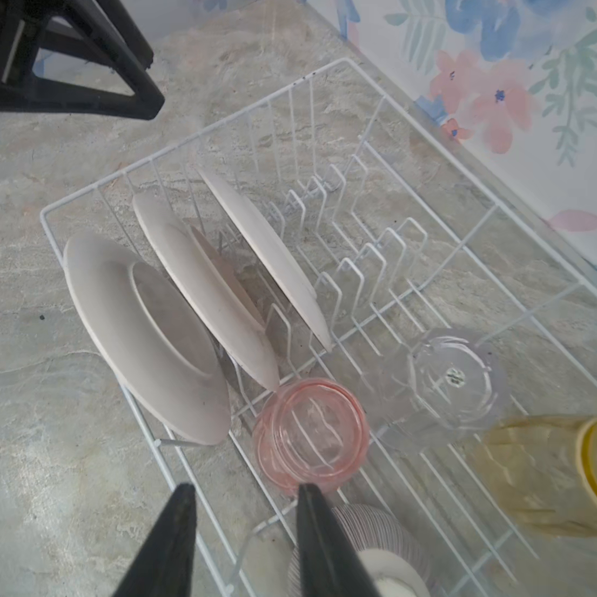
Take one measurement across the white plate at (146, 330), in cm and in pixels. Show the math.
Physical size ≈ 16.4 cm
Edges: (74, 235), (224, 438)
Size in the image = √((224 - 74)² + (438 - 235)²) = 252 px
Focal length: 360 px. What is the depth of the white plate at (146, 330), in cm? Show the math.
Distance from the camera = focal length · physical size / size in the image = 360 · 16.4 / 252 = 23.4 cm
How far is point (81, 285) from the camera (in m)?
0.212
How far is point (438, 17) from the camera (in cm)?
45.6
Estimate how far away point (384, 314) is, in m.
0.386
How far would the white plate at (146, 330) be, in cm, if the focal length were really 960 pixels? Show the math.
Distance from the camera = focal length · physical size / size in the image = 960 · 16.4 / 252 = 62.5 cm
